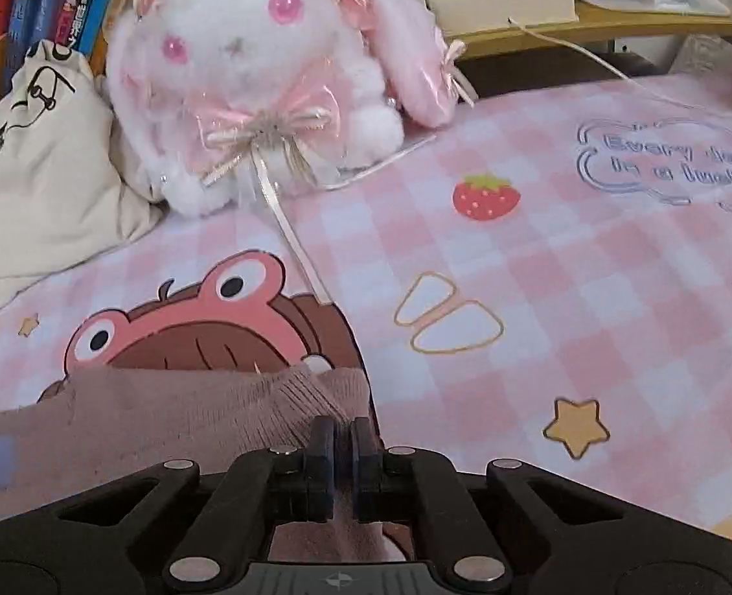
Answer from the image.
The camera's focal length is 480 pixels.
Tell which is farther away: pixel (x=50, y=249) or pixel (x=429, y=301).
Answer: pixel (x=50, y=249)
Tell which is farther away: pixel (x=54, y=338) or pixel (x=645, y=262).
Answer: pixel (x=54, y=338)
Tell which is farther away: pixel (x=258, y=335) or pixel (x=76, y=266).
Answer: pixel (x=76, y=266)
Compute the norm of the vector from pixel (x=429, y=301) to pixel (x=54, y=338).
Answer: 230 millimeters
